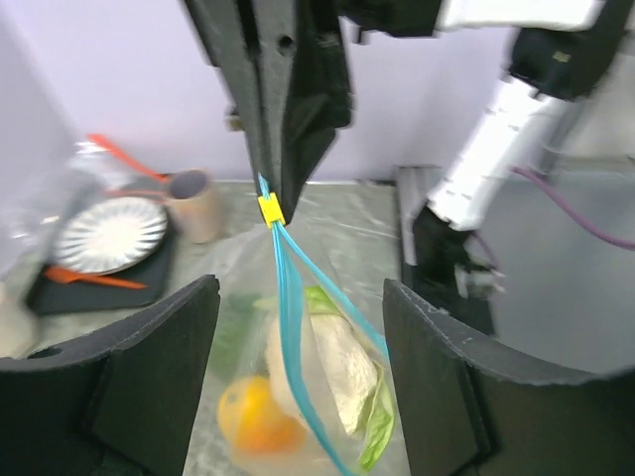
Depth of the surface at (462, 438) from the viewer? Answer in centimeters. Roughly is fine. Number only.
7
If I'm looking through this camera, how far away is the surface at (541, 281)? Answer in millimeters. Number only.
649
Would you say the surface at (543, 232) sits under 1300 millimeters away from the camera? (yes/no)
Yes.
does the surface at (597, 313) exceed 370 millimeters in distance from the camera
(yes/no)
Yes.
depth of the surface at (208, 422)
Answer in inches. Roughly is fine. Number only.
21
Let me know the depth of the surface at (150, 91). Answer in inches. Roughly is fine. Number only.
30
